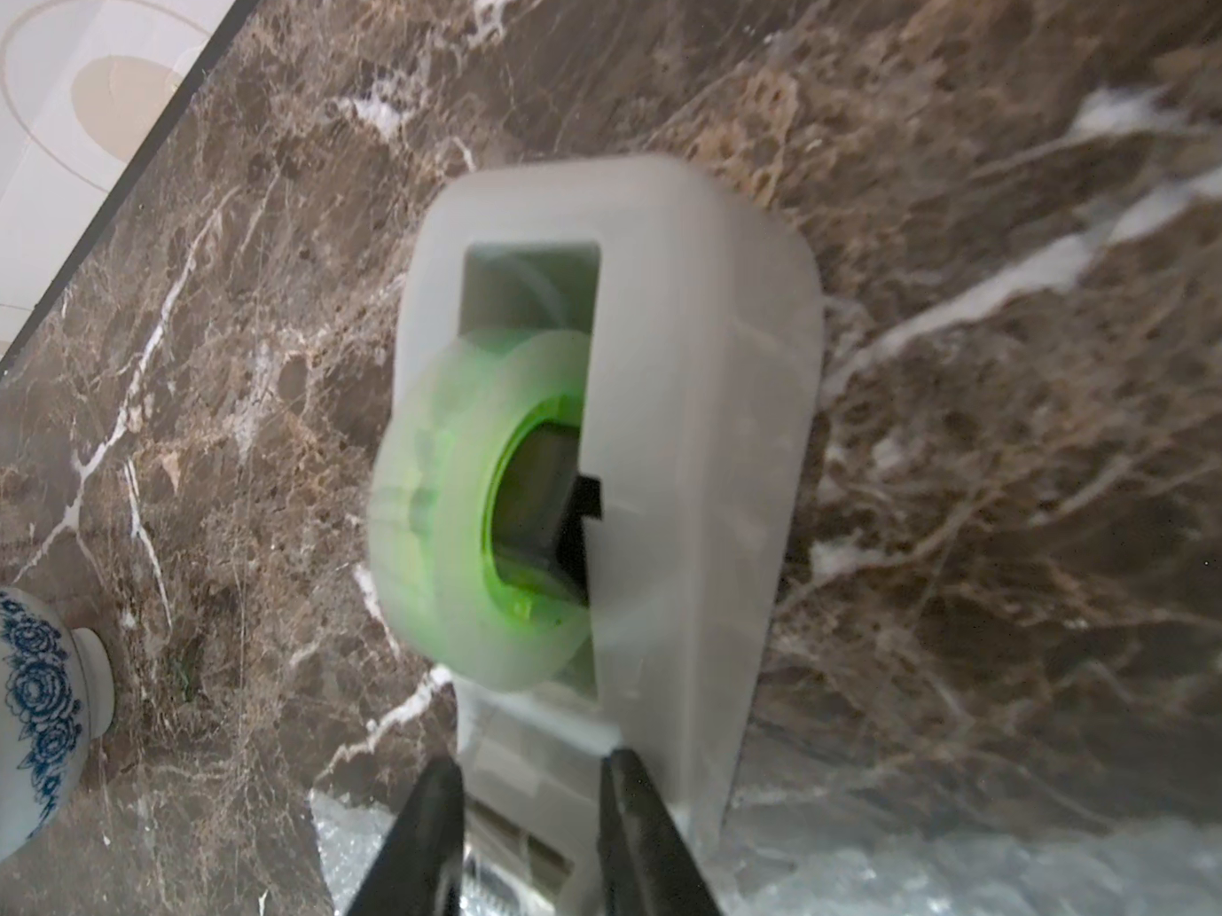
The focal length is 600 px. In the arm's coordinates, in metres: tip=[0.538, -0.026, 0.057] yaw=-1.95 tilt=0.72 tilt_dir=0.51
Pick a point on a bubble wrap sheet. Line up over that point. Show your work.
Bubble wrap sheet: at (1198, 876)
Where the gripper would land: (568, 755)
Gap right in the image ~ 0.082 m
Gap up in the image ~ -0.002 m
Image right, in the arm's axes = (cos(yaw), sin(yaw)) = (cos(-1.95), sin(-1.95)) = (-0.370, -0.929)
Image up, in the arm's axes = (-sin(yaw), cos(yaw)) = (0.929, -0.370)
Move = gap right * image right + gap up * image up = 0.082 * (-0.370, -0.929) + (-0.002) * (0.929, -0.370) = (-0.032, -0.075) m
New position = tip + move = (0.538, -0.026) + (-0.032, -0.075) = (0.506, -0.101) m
Length of the move = sqrt((-0.032)**2 + (-0.075)**2) = 0.082 m
Lined up already (within 0.02 m)? 0.082 >= 0.02, so no
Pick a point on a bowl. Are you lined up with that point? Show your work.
Bowl: at (3, 680)
Where the gripper would land: (568, 755)
Gap right in the image ~ -0.237 m
Gap up in the image ~ -0.037 m, after correcting for the viewing angle (in raw pixels, the point is above the landing spot)
Image right, in the arm's axes = (cos(yaw), sin(yaw)) = (cos(-1.95), sin(-1.95)) = (-0.370, -0.929)
Image up, in the arm's axes = (-sin(yaw), cos(yaw)) = (0.929, -0.370)
Move = gap right * image right + gap up * image up = -0.237 * (-0.370, -0.929) + (-0.037) * (0.929, -0.370) = (0.053, 0.234) m
New position = tip + move = (0.538, -0.026) + (0.053, 0.234) = (0.591, 0.208) m
Length of the move = sqrt(0.053**2 + 0.234**2) = 0.240 m
Lined up (within 0.02 m)? 0.240 >= 0.02, so no
